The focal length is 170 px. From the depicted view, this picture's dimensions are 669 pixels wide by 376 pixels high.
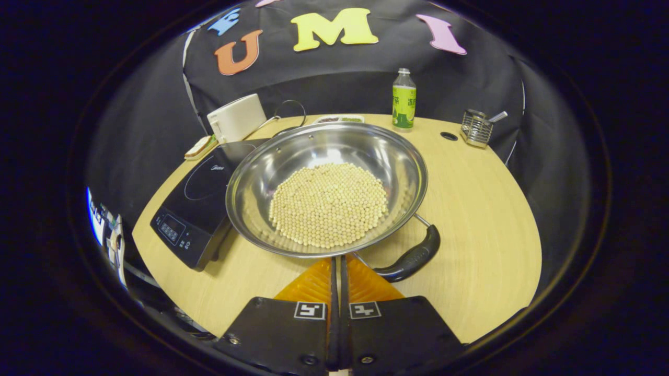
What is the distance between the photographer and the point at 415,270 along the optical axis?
12.3 centimetres

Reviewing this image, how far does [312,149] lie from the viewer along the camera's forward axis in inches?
11.81

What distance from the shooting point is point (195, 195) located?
25.4 cm

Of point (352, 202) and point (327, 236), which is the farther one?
point (352, 202)

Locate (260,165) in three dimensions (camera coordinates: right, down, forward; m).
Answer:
(-0.127, -0.052, 0.262)

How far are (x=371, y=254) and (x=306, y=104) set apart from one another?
2.507ft

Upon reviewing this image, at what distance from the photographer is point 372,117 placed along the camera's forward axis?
53.5cm

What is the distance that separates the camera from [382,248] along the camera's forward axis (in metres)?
0.192

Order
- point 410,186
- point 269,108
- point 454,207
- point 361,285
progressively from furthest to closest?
point 269,108
point 454,207
point 410,186
point 361,285

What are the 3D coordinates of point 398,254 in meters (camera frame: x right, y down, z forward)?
(0.077, 0.086, 0.183)

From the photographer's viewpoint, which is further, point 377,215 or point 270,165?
point 270,165

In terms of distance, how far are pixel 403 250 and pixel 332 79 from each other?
2.456 ft

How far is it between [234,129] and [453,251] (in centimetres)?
72.6

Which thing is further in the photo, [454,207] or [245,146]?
[245,146]

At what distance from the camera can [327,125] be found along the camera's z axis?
28.7 cm

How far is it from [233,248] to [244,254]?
0.092 ft

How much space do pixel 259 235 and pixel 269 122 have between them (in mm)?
674

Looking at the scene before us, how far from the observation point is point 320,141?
29.7cm

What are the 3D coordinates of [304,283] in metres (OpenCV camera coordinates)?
(-0.021, 0.071, 0.098)

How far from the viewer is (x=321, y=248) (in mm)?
188

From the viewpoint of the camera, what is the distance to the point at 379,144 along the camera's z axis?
0.254 m

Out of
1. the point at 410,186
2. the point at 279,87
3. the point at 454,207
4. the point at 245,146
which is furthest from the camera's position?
the point at 279,87

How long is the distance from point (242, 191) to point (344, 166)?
0.570 feet
